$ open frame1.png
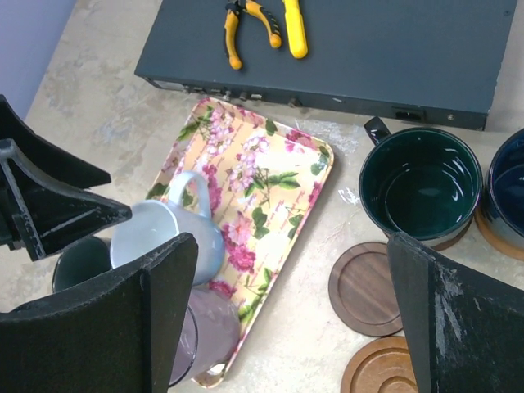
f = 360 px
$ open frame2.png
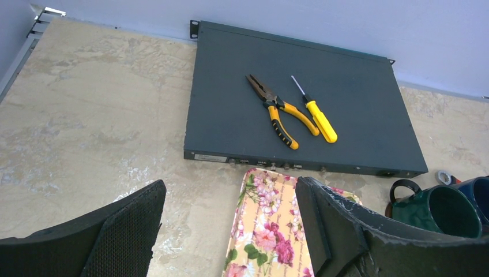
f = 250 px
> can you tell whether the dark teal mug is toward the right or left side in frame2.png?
right
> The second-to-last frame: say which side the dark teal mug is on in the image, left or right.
left
